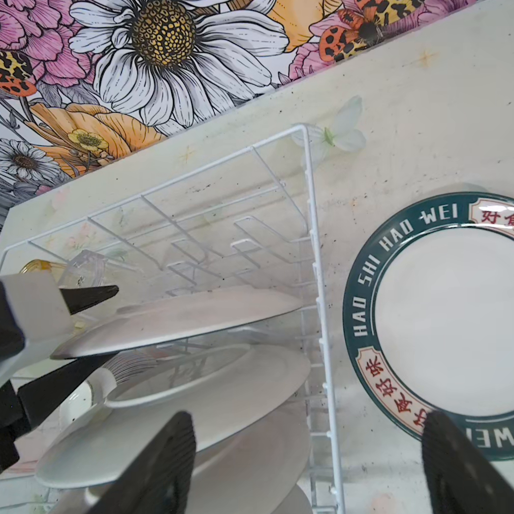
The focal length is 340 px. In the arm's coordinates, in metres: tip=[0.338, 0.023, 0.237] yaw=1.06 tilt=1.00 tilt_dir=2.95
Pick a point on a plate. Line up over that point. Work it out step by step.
Plate: pixel (481, 317)
Going straight down, the gripper lands at: (423, 418)
Offset right in the image ≈ 0.057 m
Offset up in the image ≈ 0.070 m
Image right, in the arm's axes = (cos(yaw), sin(yaw)) = (cos(1.06), sin(1.06)) = (0.489, 0.872)
Image up, in the arm's axes = (-sin(yaw), cos(yaw)) = (-0.872, 0.489)
Move = offset right × image right + offset up × image up = 0.057 × (0.489, 0.872) + 0.070 × (-0.872, 0.489) = (-0.033, 0.084) m
Target = tip + move = (0.338, 0.023) + (-0.033, 0.084) = (0.305, 0.107) m
Distance to move = √((-0.033)² + 0.084²) = 0.090 m
Lined up to begin with (within 0.02 m)? 0.090 ≥ 0.02, so no
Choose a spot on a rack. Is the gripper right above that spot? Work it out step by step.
Rack: pixel (221, 226)
Going straight down, the gripper lands at: (423, 418)
Offset right in the image ≈ -0.233 m
Offset up in the image ≈ 0.217 m
Image right, in the arm's axes = (cos(yaw), sin(yaw)) = (cos(1.06), sin(1.06)) = (0.489, 0.872)
Image up, in the arm's axes = (-sin(yaw), cos(yaw)) = (-0.872, 0.489)
Move = offset right × image right + offset up × image up = -0.233 × (0.489, 0.872) + 0.217 × (-0.872, 0.489) = (-0.303, -0.097) m
Target = tip + move = (0.338, 0.023) + (-0.303, -0.097) = (0.035, -0.074) m
Distance to move = √((-0.303)² + (-0.097)²) = 0.318 m
Lined up (within 0.02 m)? 0.318 ≥ 0.02, so no
